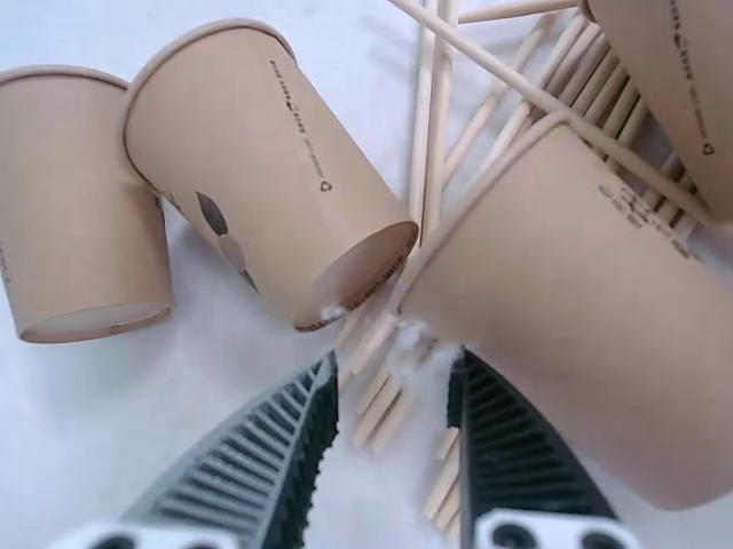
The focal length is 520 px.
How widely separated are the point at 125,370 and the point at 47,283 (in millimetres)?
60

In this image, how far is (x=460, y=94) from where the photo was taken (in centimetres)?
20.9

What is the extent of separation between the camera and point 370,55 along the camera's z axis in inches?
8.87

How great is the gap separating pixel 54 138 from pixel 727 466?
0.215 m

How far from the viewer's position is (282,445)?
0.097 metres

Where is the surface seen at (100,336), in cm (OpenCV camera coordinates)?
(-10.9, 2.5, 21.2)

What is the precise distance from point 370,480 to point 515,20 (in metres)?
0.188

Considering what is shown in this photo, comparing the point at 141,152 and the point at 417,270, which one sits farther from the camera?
the point at 141,152

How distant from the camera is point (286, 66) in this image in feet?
0.543

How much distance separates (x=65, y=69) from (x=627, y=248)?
0.614 ft

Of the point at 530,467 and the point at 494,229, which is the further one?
the point at 494,229

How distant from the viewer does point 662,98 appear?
0.154 metres

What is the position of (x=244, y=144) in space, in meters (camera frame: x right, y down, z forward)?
(-0.036, -0.038, 0.152)

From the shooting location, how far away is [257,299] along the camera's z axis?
210mm

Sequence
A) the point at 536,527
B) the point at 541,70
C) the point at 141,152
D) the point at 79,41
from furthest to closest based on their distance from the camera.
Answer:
the point at 79,41
the point at 541,70
the point at 141,152
the point at 536,527

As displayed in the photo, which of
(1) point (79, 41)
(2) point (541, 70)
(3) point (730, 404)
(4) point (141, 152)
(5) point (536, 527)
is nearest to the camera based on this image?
(5) point (536, 527)

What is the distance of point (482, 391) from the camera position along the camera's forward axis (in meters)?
0.112

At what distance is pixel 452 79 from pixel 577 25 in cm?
5.0

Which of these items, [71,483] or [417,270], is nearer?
[417,270]

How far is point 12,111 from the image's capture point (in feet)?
0.568

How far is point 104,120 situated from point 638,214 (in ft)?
0.570

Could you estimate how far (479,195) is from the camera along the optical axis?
0.118 meters

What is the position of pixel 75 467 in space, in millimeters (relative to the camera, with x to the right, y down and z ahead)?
(-119, 78, 212)
